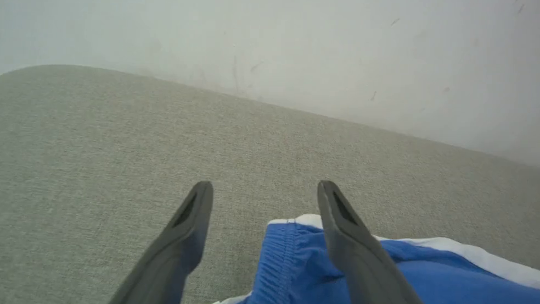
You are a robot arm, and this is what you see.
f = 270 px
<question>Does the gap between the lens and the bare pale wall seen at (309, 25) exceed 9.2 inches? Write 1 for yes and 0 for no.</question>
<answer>1</answer>
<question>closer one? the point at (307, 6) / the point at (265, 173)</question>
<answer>the point at (265, 173)</answer>
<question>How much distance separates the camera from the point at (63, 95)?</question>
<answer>~12.1 inches</answer>
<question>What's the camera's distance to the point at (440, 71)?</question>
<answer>~18.3 inches</answer>
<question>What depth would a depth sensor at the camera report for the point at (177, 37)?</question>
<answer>~18.2 inches</answer>
